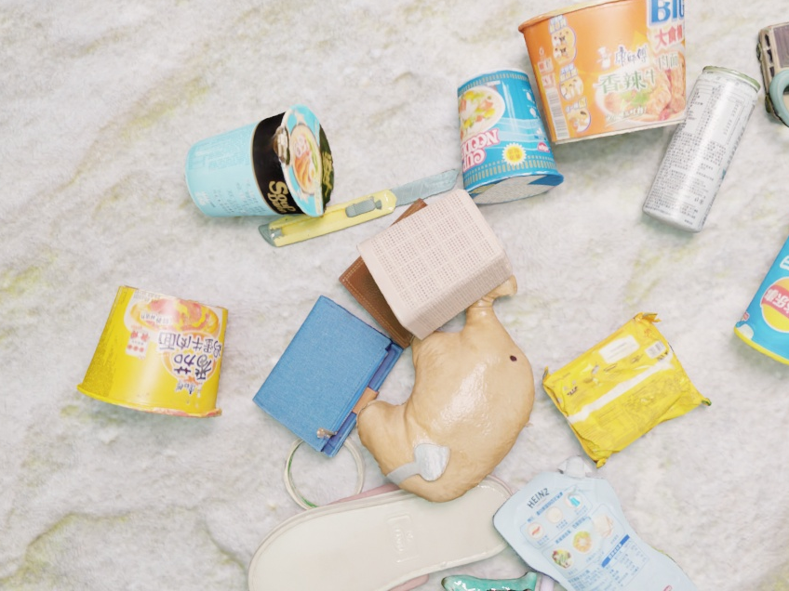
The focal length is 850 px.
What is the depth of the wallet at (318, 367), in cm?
86.3
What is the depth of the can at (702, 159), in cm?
78.7
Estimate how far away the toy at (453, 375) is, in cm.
81.6
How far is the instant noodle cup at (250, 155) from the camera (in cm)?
84.8
